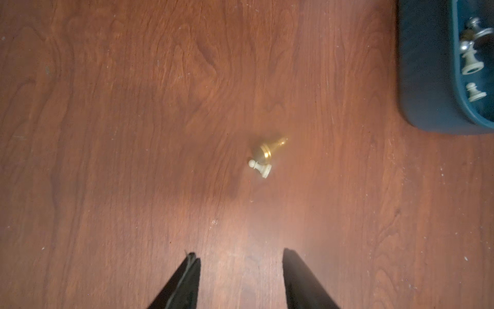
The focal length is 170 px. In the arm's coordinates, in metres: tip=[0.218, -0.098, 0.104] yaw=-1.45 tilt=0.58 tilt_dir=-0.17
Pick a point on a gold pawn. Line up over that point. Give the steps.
Gold pawn: at (263, 152)
Going straight down, the gripper lands at: (228, 212)
Gap right in the picture ≈ 0.036 m
Gap up in the picture ≈ 0.060 m
Picture right, in the arm's axes = (cos(yaw), sin(yaw)) = (cos(-1.45), sin(-1.45)) = (0.121, -0.993)
Picture up, in the arm's axes = (-sin(yaw), cos(yaw)) = (0.993, 0.121)
Move = gap right × picture right + gap up × picture up = 0.036 × (0.121, -0.993) + 0.060 × (0.993, 0.121) = (0.064, -0.028) m
Target = tip + move = (0.218, -0.098) + (0.064, -0.028) = (0.282, -0.126) m
Length of the move = √(0.064² + (-0.028)²) = 0.070 m
Lined up before moving (within 0.02 m)? 0.070 ≥ 0.02, so no
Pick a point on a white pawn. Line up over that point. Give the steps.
White pawn: at (263, 169)
Going straight down, the gripper lands at: (228, 212)
Gap right in the picture ≈ 0.038 m
Gap up in the picture ≈ 0.045 m
Picture right, in the arm's axes = (cos(yaw), sin(yaw)) = (cos(-1.45), sin(-1.45)) = (0.121, -0.993)
Picture up, in the arm's axes = (-sin(yaw), cos(yaw)) = (0.993, 0.121)
Move = gap right × picture right + gap up × picture up = 0.038 × (0.121, -0.993) + 0.045 × (0.993, 0.121) = (0.049, -0.032) m
Target = tip + move = (0.218, -0.098) + (0.049, -0.032) = (0.267, -0.130) m
Length of the move = √(0.049² + (-0.032)²) = 0.059 m
Lined up before moving (within 0.02 m)? 0.059 ≥ 0.02, so no
